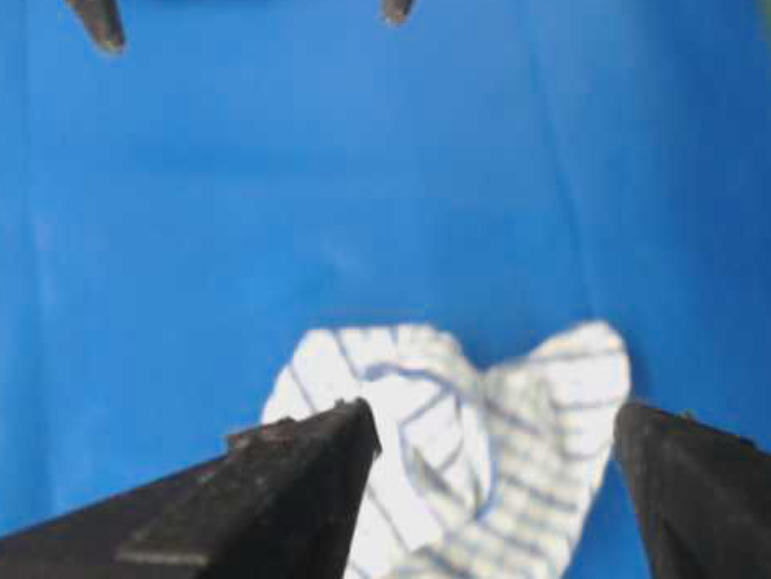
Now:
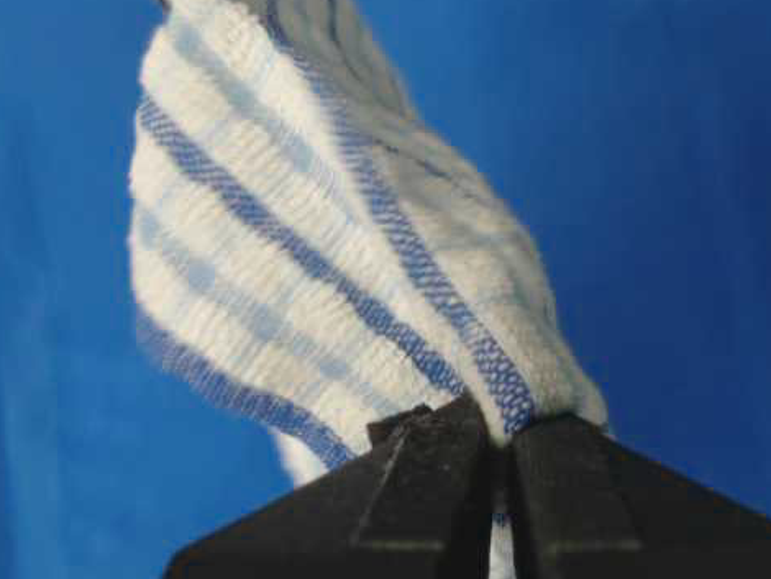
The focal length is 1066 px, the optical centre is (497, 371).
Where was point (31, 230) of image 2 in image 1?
[79, 342]
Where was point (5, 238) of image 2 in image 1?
[58, 347]
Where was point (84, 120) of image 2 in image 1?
[126, 261]
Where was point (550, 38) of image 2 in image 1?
[481, 219]
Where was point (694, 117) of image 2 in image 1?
[585, 282]
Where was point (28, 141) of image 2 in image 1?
[81, 275]
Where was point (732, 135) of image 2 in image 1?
[612, 296]
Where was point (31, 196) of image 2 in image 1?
[81, 316]
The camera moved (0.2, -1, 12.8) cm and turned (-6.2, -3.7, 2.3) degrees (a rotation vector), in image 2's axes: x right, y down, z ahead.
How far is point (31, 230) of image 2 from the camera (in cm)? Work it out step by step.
Same point in image 1: (79, 342)
Lens distortion: small
Corrected for the turn = (79, 342) rotated by (6.2, 3.7, -2.3) degrees = (151, 243)
Disparity in x = 151 - 31 = 120 px
Pixels from centre = 151 - 497 = -346 px
Depth = (focal length * move right - pixels from centre * move ahead) / disparity = (1066 * 0.2 - (-346) * 12.8) / 120 = (213.2 - (-4428.8)) / 120 = 4642 / 120 = 38.7 cm
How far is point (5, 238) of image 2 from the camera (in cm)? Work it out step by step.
Same point in image 1: (58, 347)
Lens distortion: small
Corrected for the turn = (58, 347) rotated by (6.2, 3.7, -2.3) degrees = (131, 249)
Disparity in x = 131 - 5 = 126 px
Pixels from centre = 131 - 497 = -366 px
Depth = (focal length * move right - pixels from centre * move ahead) / disparity = (1066 * 0.2 - (-366) * 12.8) / 126 = (213.2 - (-4684.8)) / 126 = 4898 / 126 = 38.9 cm
